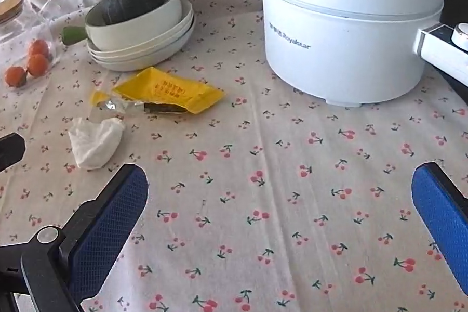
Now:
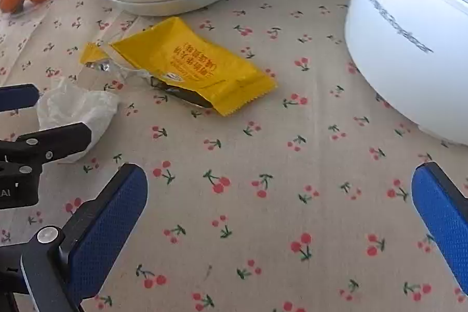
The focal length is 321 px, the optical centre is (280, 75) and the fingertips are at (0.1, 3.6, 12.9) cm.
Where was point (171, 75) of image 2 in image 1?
[157, 100]
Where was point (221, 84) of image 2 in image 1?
[190, 99]
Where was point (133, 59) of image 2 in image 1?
[129, 95]
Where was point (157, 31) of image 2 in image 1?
[140, 77]
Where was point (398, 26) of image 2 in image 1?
[288, 38]
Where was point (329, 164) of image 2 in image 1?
[267, 133]
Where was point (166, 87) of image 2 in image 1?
[155, 108]
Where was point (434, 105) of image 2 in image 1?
[326, 81]
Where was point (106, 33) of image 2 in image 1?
[102, 87]
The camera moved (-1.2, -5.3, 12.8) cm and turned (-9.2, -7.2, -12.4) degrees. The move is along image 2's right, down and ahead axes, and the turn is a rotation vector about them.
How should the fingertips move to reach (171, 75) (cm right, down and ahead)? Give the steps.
In image 1: (157, 100)
Lens distortion: small
Without the rotation = (157, 100) rotated by (9.2, 7.2, 12.4) degrees = (204, 27)
Shift in y = 27 − 75 = -48 px
Pixels from centre = 27 − 75 = -48 px
Depth = (focal length × move down − pixels from centre × move ahead) ÷ shift = (321 × (-5.3) − (-48) × 12.8) ÷ (-48) = (-1701.3 − (-614.4)) ÷ (-48) = -1086.9 ÷ (-48) = 22.6 cm
Right of the camera ≈ -8.0 cm
Down from the camera ≈ 0.0 cm
From the fingertips = (right, down, depth) − fingertips = (-8.0, 0.0, 22.6) − (0.1, 3.6, 12.9) = (-8.1, -3.6, 9.7) cm
If I closed now, would that point be between the fingertips? no
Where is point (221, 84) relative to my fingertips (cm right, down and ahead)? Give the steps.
In image 1: (190, 99)
Lens distortion: small
Without the rotation = (190, 99) rotated by (9.2, 7.2, 12.4) degrees = (234, 33)
Shift in y = 33 − 84 = -51 px
Pixels from centre = 33 − 75 = -42 px
Depth = (focal length × move down − pixels from centre × move ahead) ÷ shift = (321 × (-5.3) − (-42) × 12.8) ÷ (-51) = (-1701.3 − (-537.6)) ÷ (-51) = -1163.7 ÷ (-51) = 22.8 cm
Right of the camera = (x − centre x) × depth ÷ focal length = (221 − 280) × 22.8 ÷ 321 = -4.2 cm
Down from the camera = (y − centre y) × depth ÷ focal length = (84 − 75) × 22.8 ÷ 321 = 0.6 cm
From the fingertips = (right, down, depth) − fingertips = (-4.2, 0.6, 22.8) − (0.1, 3.6, 12.9) = (-4.3, -3.0, 9.9) cm
If I closed now, would that point be between the fingertips? no
